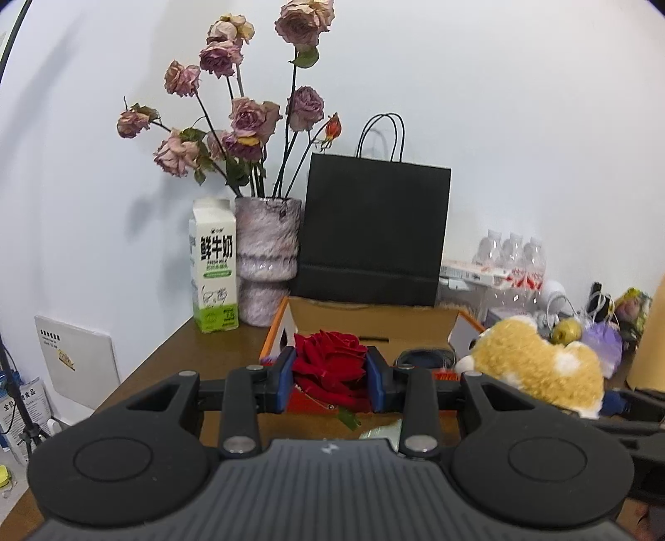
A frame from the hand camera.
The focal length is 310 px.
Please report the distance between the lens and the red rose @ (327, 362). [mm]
138

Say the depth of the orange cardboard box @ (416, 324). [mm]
557

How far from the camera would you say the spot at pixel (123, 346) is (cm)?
74.2

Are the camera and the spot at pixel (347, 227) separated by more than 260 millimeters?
Yes.

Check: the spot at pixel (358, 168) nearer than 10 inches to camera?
No.

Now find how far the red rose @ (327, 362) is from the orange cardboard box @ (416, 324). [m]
0.451

